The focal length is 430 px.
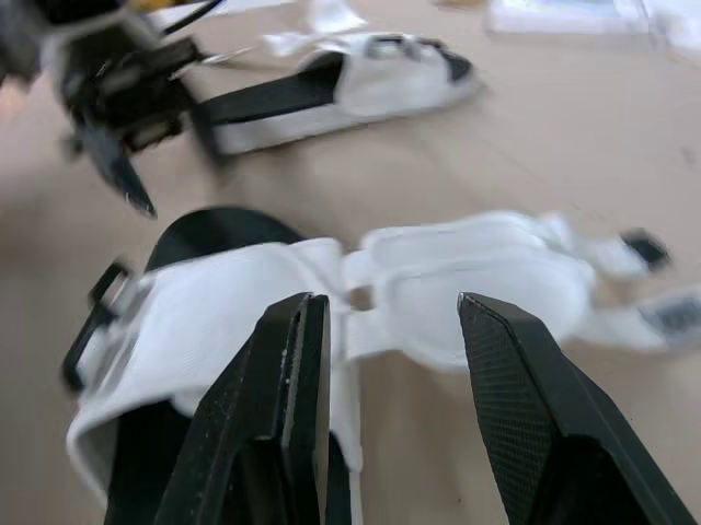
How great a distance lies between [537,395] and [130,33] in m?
0.247

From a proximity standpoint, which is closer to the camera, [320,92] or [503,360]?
[503,360]

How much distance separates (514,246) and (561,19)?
454 mm

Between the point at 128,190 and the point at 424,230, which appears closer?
the point at 424,230

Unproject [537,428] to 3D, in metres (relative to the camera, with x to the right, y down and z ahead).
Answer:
(0.027, 0.024, 0.062)

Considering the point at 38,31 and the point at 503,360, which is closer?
the point at 503,360

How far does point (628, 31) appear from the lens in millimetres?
469

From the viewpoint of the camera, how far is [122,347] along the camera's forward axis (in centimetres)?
15.4

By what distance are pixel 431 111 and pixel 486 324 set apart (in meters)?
0.342

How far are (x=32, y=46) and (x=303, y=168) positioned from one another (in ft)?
0.575

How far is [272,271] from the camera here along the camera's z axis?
0.526 ft

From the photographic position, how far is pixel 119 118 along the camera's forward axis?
0.700ft

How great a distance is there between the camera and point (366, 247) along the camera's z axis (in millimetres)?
168

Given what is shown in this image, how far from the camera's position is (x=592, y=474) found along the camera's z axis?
0.058 m

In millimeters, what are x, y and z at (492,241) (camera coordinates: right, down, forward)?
(53, -10, 164)

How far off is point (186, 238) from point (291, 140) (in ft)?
0.592

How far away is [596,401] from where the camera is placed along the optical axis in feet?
0.204

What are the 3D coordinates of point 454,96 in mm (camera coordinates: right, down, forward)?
(90, -152, 383)

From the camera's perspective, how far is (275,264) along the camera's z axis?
16.3 cm

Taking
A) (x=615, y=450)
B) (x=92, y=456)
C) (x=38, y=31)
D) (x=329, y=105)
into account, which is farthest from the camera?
(x=329, y=105)

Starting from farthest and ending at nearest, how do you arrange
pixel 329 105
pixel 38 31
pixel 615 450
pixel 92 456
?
pixel 329 105 → pixel 38 31 → pixel 92 456 → pixel 615 450

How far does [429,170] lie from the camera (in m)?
0.322
